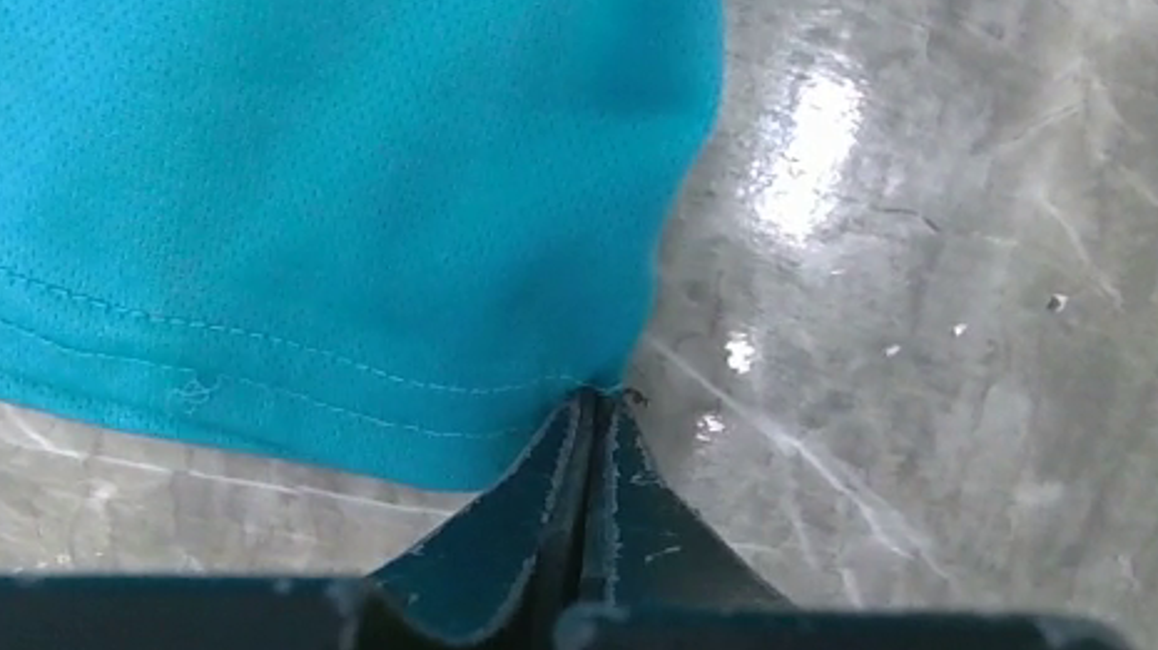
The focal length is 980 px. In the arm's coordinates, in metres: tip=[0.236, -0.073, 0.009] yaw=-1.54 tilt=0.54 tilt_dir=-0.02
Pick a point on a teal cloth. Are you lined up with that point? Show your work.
Teal cloth: pixel (285, 31)
Going straight down, the gripper lands at: (600, 414)
Offset right in the image ≈ -0.040 m
Offset up in the image ≈ 0.058 m
Image right, in the arm's axes = (cos(yaw), sin(yaw)) = (cos(-1.54), sin(-1.54)) = (0.031, -1.000)
Image up, in the arm's axes = (-sin(yaw), cos(yaw)) = (1.000, 0.031)
Move = offset right × image right + offset up × image up = -0.040 × (0.031, -1.000) + 0.058 × (1.000, 0.031) = (0.057, 0.042) m
Target = tip + move = (0.236, -0.073) + (0.057, 0.042) = (0.293, -0.031) m
Distance to move = √(0.057² + 0.042²) = 0.071 m
Lined up (within 0.02 m)? 0.071 ≥ 0.02, so no
